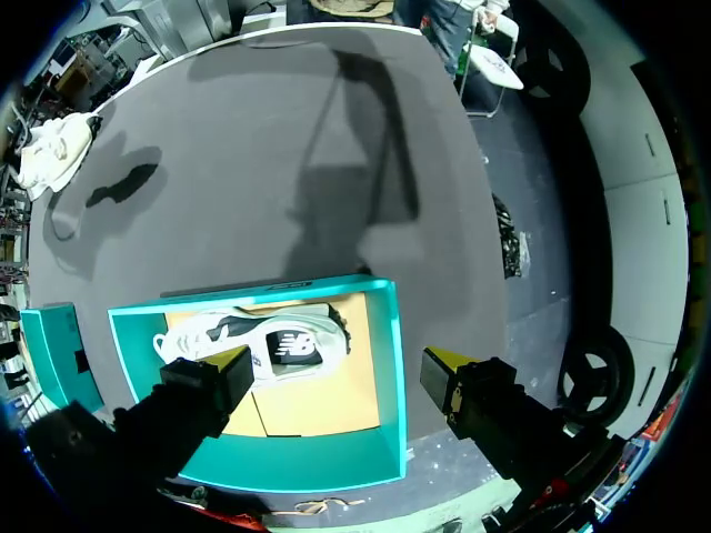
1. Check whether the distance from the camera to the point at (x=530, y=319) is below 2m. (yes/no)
Yes
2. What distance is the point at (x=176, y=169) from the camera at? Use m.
0.325m
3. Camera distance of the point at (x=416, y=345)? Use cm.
37.2cm
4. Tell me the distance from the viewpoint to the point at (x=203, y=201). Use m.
0.333m
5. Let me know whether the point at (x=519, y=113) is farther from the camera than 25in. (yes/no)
Yes
